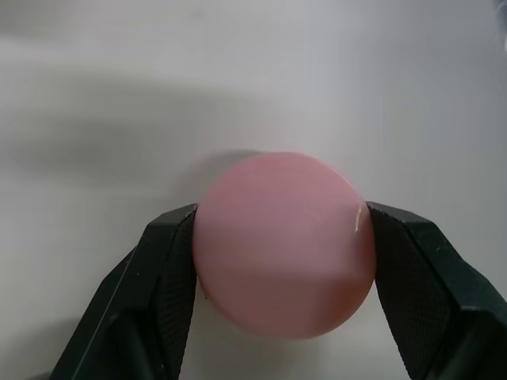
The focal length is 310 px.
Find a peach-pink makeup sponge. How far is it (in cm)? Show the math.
Location: (283, 245)
Endpoints: (284, 153), (284, 337)
Apparent size = 337 - 153 = 184 px
Actual size ≈ 5.2 cm
Distance from the camera = focal length * actual size / apparent size = 310 * 5.2 / 184 = 8.8 cm
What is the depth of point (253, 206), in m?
0.088
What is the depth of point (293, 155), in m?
0.095
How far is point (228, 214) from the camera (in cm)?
8.7
